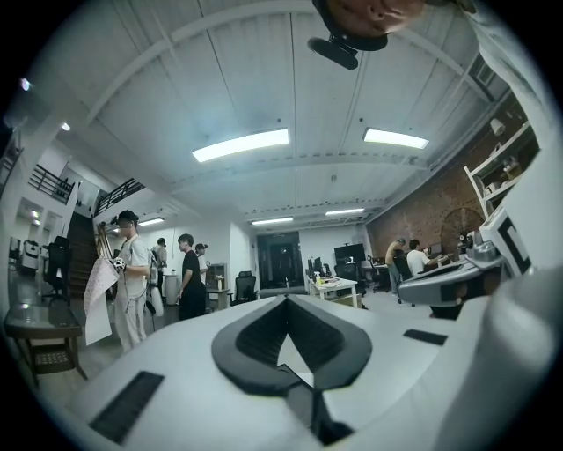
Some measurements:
Q1. Give me the range from the camera to point (287, 166).
a) 2.04 meters b) 0.98 meters
A1. a)

Q2. In three-dimensional space, how far apart are point (333, 114) and point (229, 135)?
a) 0.75 meters b) 1.41 meters c) 0.40 meters
A2. b)

Q3. In this picture, how far from the camera is point (315, 187)?
a) 1.53 meters b) 5.75 meters c) 2.97 meters d) 0.79 meters
A3. c)

Q4. Estimate how far point (173, 213) lies from point (230, 243) in the physical scene.
a) 2.19 meters b) 3.16 meters c) 1.52 meters d) 4.57 meters
A4. a)

Q5. In this picture, how far from the camera is point (230, 243)?
a) 2.99 meters b) 1.56 meters
A5. a)

Q6. How far does the camera sit from point (173, 213)?
a) 0.90 meters b) 1.72 meters c) 3.28 meters d) 0.47 meters
A6. c)

